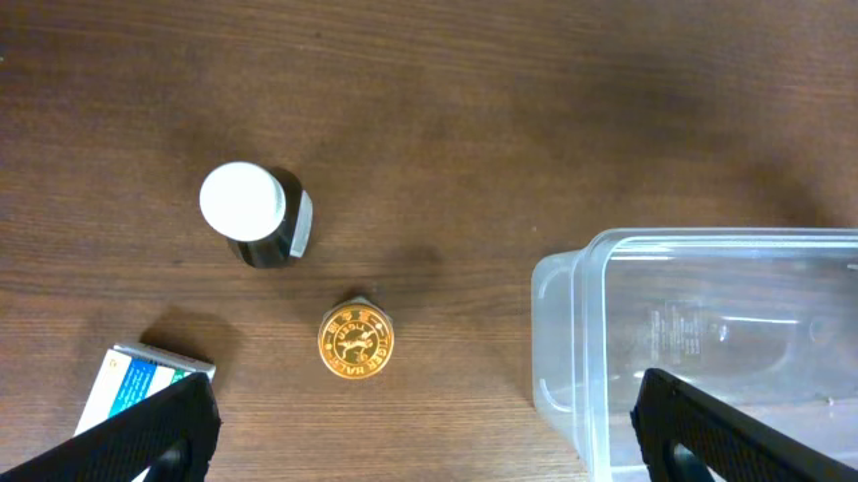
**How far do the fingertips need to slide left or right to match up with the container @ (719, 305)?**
right by 0.218 m

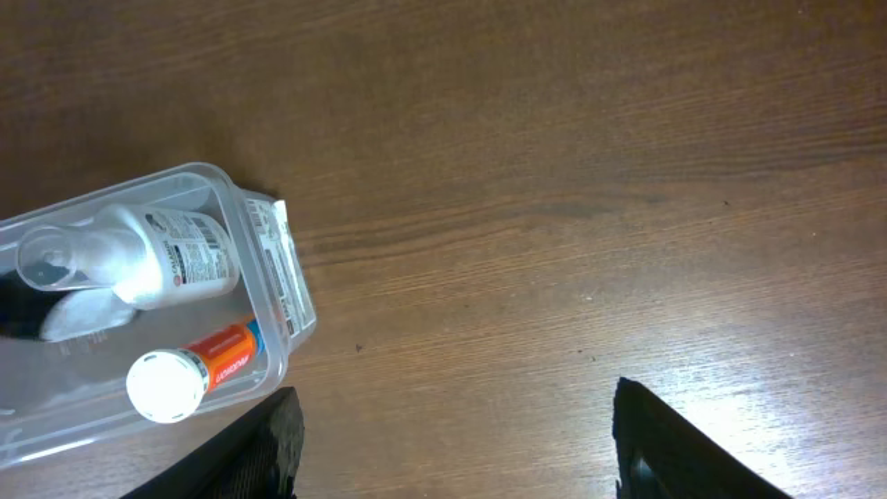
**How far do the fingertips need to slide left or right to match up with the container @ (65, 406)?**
left by 0.303 m

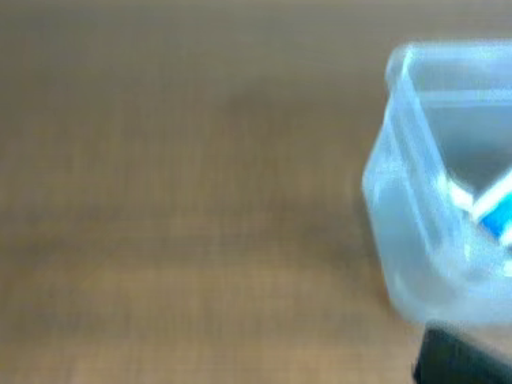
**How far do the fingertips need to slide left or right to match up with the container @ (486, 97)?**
right by 0.167 m

